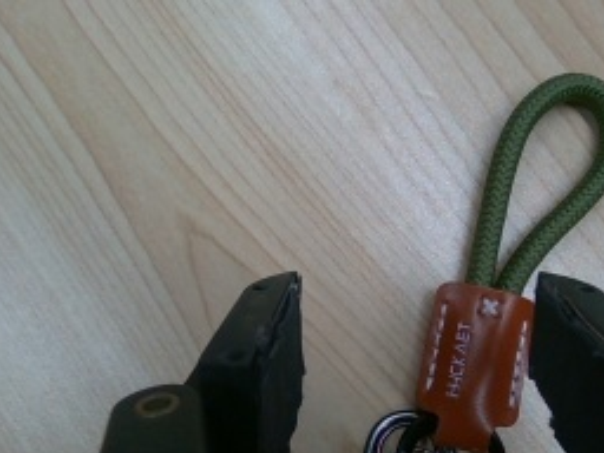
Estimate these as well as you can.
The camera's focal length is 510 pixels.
How far is the orange tag from where the picture was taken? No need to be exact. Answer: 0.12 m
What's the real length of the orange tag, longest dimension? No need to be exact. Answer: 0.04 m
Could you tell me whether the orange tag would fit into a gap 0.041 m wide? Answer: yes
